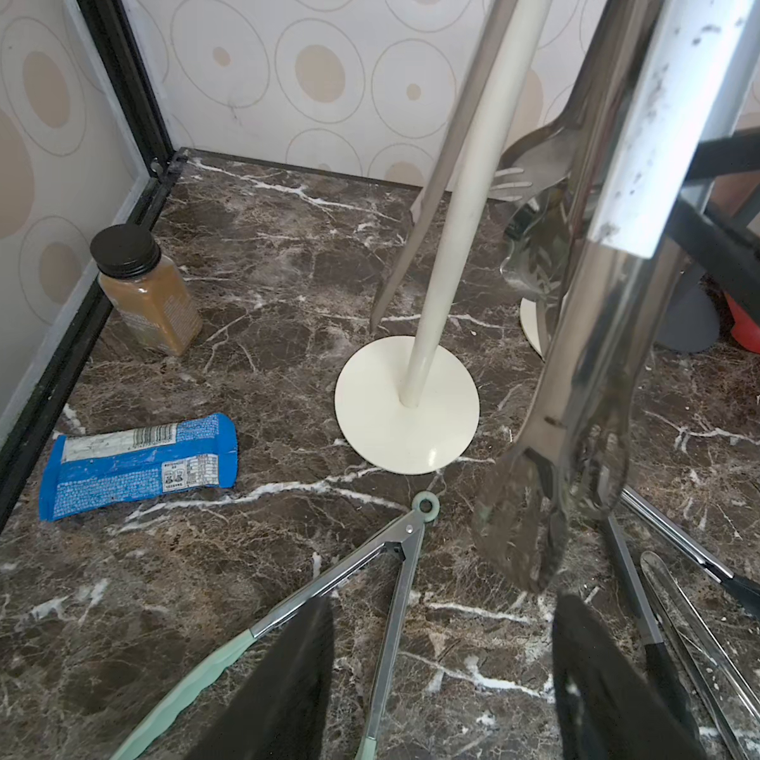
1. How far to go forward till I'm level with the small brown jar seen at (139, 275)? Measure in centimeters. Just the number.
25.7
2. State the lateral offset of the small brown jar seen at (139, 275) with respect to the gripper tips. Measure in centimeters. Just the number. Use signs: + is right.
-22.7
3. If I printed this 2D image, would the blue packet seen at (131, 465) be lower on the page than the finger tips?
no
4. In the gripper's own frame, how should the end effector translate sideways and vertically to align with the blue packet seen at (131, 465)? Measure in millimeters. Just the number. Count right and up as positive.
[-239, -116]
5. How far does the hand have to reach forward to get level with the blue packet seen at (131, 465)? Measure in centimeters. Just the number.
20.2
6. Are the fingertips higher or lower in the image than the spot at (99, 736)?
higher
